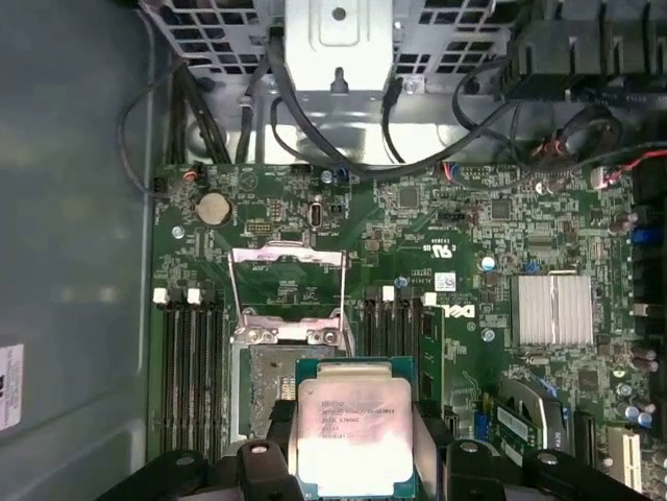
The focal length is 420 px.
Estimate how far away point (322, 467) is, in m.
0.15
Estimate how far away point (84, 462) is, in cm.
19.9
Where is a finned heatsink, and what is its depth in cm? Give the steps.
Pixel: (552, 309)
Endpoints: (512, 311), (592, 309)
Size in pixels = √((592 − 512)² + (311 − 309)²) = 80 px
Actual size ≈ 4.7 cm
Depth = focal length × actual size / size in pixels = 420 × 4.7 / 80 = 24.7 cm
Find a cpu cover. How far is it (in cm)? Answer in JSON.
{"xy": [287, 254], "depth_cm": 21.4}
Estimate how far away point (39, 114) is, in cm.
16.2
